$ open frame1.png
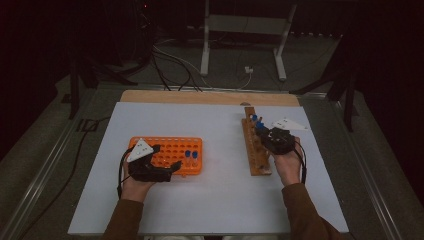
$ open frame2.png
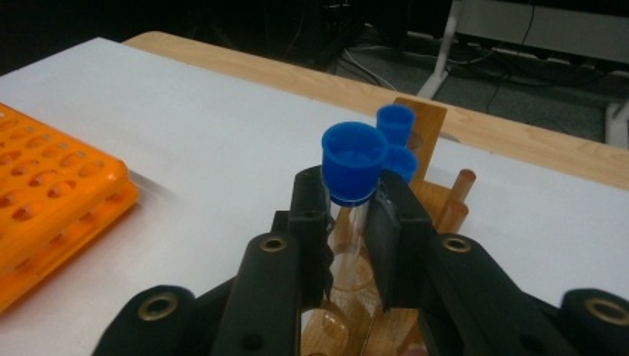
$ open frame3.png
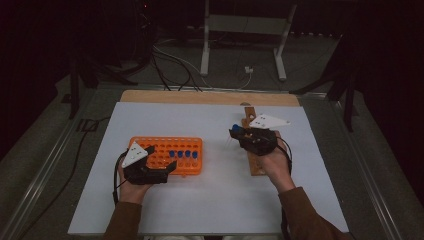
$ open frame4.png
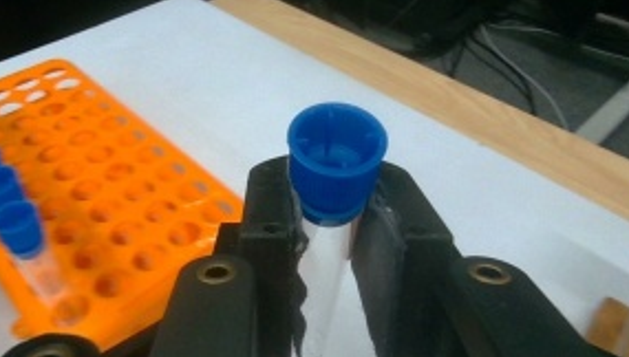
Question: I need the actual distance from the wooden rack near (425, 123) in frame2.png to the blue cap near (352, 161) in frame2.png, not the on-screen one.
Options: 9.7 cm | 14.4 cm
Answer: 14.4 cm

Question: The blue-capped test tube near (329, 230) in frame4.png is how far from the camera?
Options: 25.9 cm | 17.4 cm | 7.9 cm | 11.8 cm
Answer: 7.9 cm

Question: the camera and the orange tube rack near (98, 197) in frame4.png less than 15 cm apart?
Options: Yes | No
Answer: No

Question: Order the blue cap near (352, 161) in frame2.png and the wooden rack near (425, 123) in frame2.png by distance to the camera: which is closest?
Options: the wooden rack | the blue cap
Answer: the blue cap

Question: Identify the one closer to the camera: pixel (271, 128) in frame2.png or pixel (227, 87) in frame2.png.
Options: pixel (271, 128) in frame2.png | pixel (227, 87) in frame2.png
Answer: pixel (271, 128) in frame2.png

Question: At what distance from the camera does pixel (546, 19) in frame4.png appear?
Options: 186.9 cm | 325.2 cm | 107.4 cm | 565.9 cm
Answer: 186.9 cm

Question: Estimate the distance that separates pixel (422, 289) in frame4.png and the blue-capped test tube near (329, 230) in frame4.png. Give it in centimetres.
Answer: 1.7 cm

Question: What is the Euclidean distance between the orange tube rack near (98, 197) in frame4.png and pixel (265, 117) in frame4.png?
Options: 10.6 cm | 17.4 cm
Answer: 17.4 cm

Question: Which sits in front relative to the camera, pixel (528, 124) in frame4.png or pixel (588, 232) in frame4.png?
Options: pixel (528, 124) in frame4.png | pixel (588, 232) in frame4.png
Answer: pixel (588, 232) in frame4.png

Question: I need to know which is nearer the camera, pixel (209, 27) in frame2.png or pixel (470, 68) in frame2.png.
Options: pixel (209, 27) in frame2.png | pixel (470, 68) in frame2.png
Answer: pixel (209, 27) in frame2.png

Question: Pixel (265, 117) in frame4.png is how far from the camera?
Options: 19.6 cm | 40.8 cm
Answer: 40.8 cm

